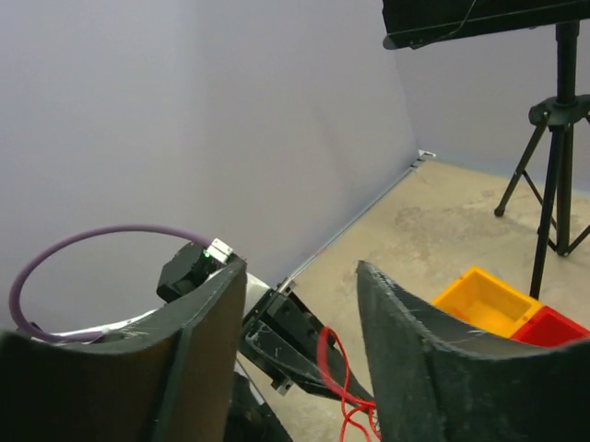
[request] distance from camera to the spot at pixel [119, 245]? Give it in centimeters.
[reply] Estimated at 68.7 centimeters.
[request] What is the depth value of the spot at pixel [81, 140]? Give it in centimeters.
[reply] That's 59.7 centimeters.
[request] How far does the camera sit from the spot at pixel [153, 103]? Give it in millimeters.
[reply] Around 638 millimeters.
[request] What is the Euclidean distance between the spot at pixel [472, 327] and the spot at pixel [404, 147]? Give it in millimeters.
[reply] ~1003 millimeters
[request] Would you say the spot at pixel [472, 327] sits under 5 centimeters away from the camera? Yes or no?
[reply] no
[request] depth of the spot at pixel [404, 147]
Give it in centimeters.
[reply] Somewhere near 102.2 centimeters.
